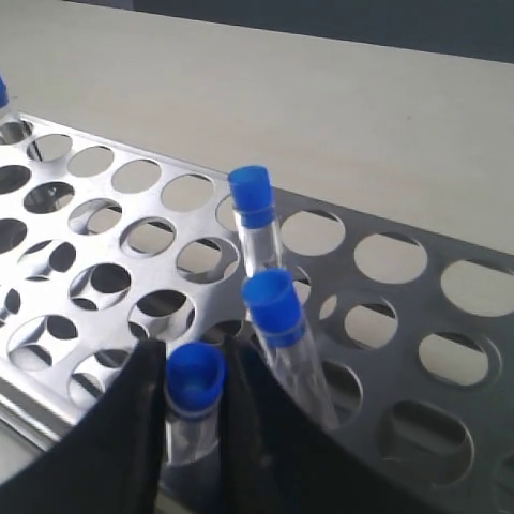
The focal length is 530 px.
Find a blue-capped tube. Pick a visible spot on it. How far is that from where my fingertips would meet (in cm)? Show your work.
Where the fingertips would meet: pixel (194, 375), depth: about 12.0 cm
Blue-capped tube: pixel (196, 366), depth: about 10.4 cm
Forward = object depth - fingertip depth = 10.4 - 12.0 = -1.6 cm
Right of the fingertips: about 0.0 cm
Down from the fingertips: about -0.6 cm
Distance = sqrt(forward^2 + right^2 + down^2) = sqrt((-1.6)^2 + 0.0^2 + (-0.6)^2) = 1.7 cm
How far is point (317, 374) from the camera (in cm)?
13.4
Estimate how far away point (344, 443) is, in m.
0.13
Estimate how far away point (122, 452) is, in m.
0.07
